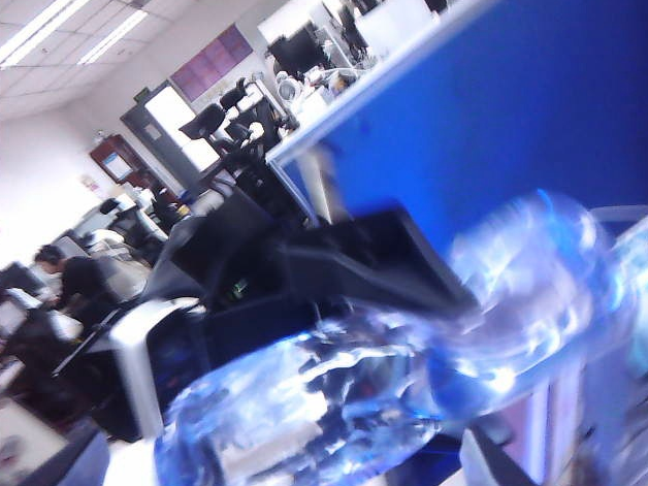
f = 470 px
- point x=399, y=36 camera range: 269 centimetres
- point x=260, y=231 vs point x=628, y=209 nearer camera: Point x=260, y=231
- closest to lens, point x=594, y=85 or point x=416, y=262: Point x=416, y=262
- point x=610, y=33 camera distance: 65 centimetres
- point x=578, y=84 camera distance: 67 centimetres
- distance point x=260, y=231 to point x=628, y=209: 68 centimetres
- 3D distance between point x=594, y=85 and point x=610, y=33: 7 centimetres
